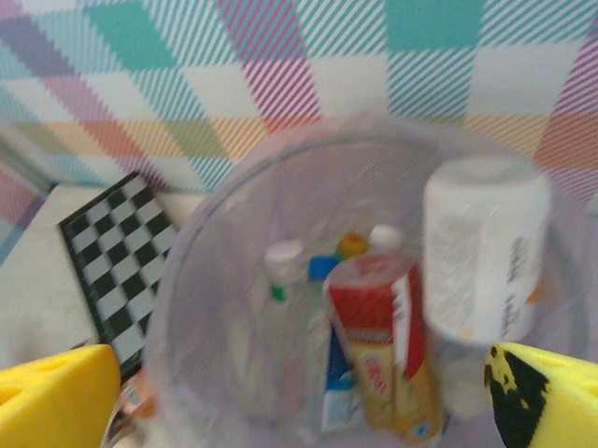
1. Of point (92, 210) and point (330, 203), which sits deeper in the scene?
point (92, 210)
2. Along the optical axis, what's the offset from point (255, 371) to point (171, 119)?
0.238 m
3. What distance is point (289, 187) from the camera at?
0.327 m
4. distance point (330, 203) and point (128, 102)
0.386 m
